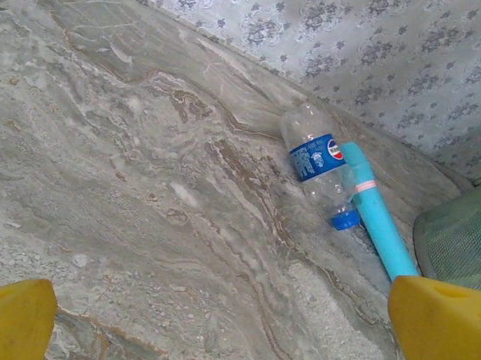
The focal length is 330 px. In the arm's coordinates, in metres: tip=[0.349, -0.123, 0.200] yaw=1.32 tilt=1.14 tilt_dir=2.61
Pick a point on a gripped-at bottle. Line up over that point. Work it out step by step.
Gripped-at bottle: pixel (327, 177)
Spot straight below the gripper: (80, 358)
Error right in the image ~ 0.223 m
Error up in the image ~ 0.193 m
Image right, in the arm's axes = (cos(yaw), sin(yaw)) = (cos(1.32), sin(1.32)) = (0.248, 0.969)
Image up, in the arm's axes = (-sin(yaw), cos(yaw)) = (-0.969, 0.248)
Move = error right * image right + error up * image up = 0.223 * (0.248, 0.969) + 0.193 * (-0.969, 0.248) = (-0.132, 0.264) m
New position = tip + move = (0.349, -0.123) + (-0.132, 0.264) = (0.217, 0.141) m
Length of the move = sqrt((-0.132)**2 + 0.264**2) = 0.295 m
Lined up already (within 0.02 m)? 0.295 >= 0.02, so no
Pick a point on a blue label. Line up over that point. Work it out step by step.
Blue label: pixel (317, 156)
Spot straight below the gripper: (80, 358)
Error right in the image ~ 0.207 m
Error up in the image ~ 0.214 m
Image right, in the arm's axes = (cos(yaw), sin(yaw)) = (cos(1.32), sin(1.32)) = (0.248, 0.969)
Image up, in the arm's axes = (-sin(yaw), cos(yaw)) = (-0.969, 0.248)
Move = error right * image right + error up * image up = 0.207 * (0.248, 0.969) + 0.214 * (-0.969, 0.248) = (-0.156, 0.254) m
New position = tip + move = (0.349, -0.123) + (-0.156, 0.254) = (0.193, 0.131) m
Length of the move = sqrt((-0.156)**2 + 0.254**2) = 0.298 m
Lined up already (within 0.02 m)? 0.298 >= 0.02, so no
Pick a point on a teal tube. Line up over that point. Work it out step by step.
Teal tube: pixel (387, 240)
Spot straight below the gripper: (80, 358)
Error right in the image ~ 0.335 m
Error up in the image ~ 0.145 m
Image right, in the arm's axes = (cos(yaw), sin(yaw)) = (cos(1.32), sin(1.32)) = (0.248, 0.969)
Image up, in the arm's axes = (-sin(yaw), cos(yaw)) = (-0.969, 0.248)
Move = error right * image right + error up * image up = 0.335 * (0.248, 0.969) + 0.145 * (-0.969, 0.248) = (-0.057, 0.361) m
New position = tip + move = (0.349, -0.123) + (-0.057, 0.361) = (0.292, 0.238) m
Length of the move = sqrt((-0.057)**2 + 0.361**2) = 0.365 m
Lined up already (within 0.02 m)? 0.365 >= 0.02, so no
